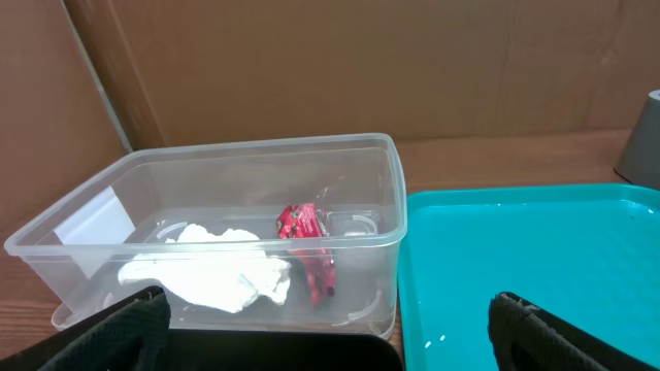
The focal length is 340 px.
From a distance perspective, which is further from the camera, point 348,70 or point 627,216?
point 348,70

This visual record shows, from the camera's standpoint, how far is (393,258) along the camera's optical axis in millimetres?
232

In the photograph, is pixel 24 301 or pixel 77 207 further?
pixel 24 301

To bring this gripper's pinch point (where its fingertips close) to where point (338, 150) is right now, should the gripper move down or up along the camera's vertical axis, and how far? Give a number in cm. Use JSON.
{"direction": "up", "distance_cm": 7.4}

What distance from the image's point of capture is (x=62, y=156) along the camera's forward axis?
61.0cm

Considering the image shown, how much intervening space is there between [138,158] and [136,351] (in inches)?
14.77

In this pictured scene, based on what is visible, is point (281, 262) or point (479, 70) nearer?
point (281, 262)

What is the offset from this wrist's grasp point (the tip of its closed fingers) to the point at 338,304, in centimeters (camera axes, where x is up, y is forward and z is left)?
(-6.5, 18.4, -0.7)

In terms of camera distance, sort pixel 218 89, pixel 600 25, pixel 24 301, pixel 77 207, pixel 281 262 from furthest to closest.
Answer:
pixel 218 89 > pixel 600 25 > pixel 24 301 > pixel 77 207 > pixel 281 262

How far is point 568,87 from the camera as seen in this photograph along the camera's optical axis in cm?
52.8

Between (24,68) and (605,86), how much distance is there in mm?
938

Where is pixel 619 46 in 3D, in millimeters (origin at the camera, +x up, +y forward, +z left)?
(207, 491, -426)

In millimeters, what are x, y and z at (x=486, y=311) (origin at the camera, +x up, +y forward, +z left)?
(-105, 279, -130)

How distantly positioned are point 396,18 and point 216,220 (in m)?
0.40

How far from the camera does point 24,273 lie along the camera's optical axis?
0.40 m

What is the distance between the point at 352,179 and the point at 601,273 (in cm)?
25.6

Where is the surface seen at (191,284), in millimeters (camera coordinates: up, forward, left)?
(-88, 299, 125)

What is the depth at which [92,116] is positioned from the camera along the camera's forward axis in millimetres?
671

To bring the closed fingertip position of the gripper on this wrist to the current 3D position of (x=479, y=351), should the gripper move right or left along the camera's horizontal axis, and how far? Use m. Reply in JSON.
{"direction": "right", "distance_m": 0.112}

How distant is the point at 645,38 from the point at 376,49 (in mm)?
386

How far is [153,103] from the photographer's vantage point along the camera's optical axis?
67.3 centimetres

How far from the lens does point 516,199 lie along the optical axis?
1.324 feet

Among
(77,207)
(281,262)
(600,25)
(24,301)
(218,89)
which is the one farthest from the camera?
(218,89)

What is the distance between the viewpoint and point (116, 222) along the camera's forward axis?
0.37 metres

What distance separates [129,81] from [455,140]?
0.63m

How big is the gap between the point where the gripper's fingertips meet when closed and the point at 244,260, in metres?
0.18

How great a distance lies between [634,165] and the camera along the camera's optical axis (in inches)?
16.26
